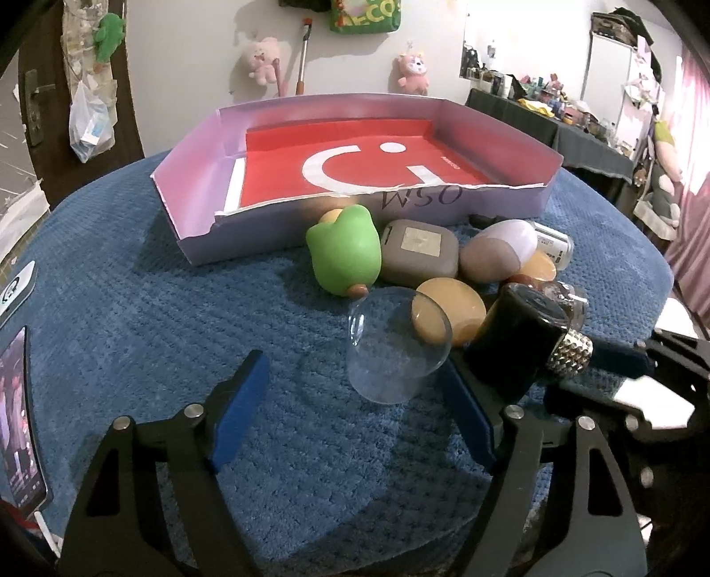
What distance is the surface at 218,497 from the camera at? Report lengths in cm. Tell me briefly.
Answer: Somewhere near 4.3 cm.
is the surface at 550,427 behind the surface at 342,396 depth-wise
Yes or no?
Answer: No.
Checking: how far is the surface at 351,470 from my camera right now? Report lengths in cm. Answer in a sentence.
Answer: The camera is 8.9 cm from the surface at 351,470.
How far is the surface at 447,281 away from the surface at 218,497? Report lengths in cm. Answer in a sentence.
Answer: I'd say 13.3 cm.
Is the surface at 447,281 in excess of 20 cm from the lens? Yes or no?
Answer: No.
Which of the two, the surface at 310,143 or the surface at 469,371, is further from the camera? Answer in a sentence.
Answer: The surface at 310,143 is further.
